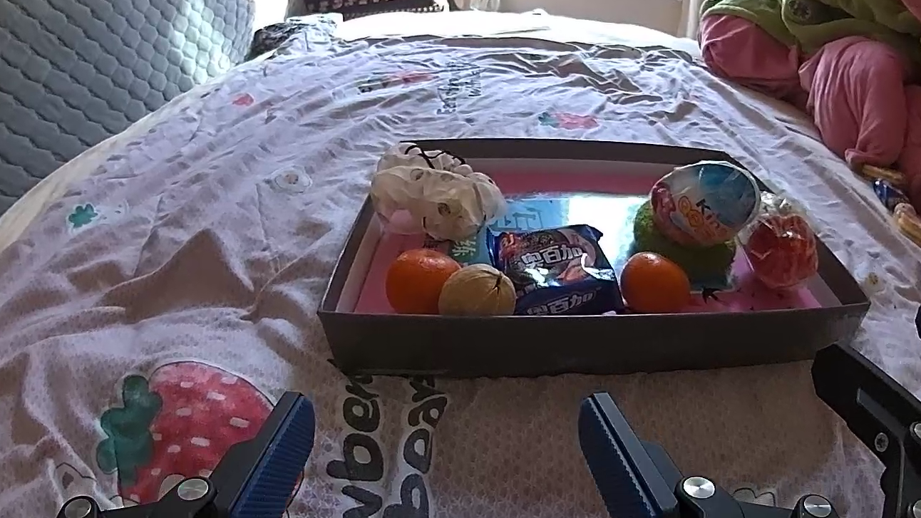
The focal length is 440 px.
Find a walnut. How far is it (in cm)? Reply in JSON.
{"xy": [477, 290], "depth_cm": 18.4}
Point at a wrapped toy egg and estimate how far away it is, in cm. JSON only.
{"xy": [708, 204], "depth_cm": 20.5}
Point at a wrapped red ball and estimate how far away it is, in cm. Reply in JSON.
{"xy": [783, 251], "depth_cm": 19.6}
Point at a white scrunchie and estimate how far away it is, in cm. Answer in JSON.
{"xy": [433, 194], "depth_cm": 25.0}
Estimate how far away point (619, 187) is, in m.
0.341
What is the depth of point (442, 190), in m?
0.250
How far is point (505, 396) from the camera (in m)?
0.185
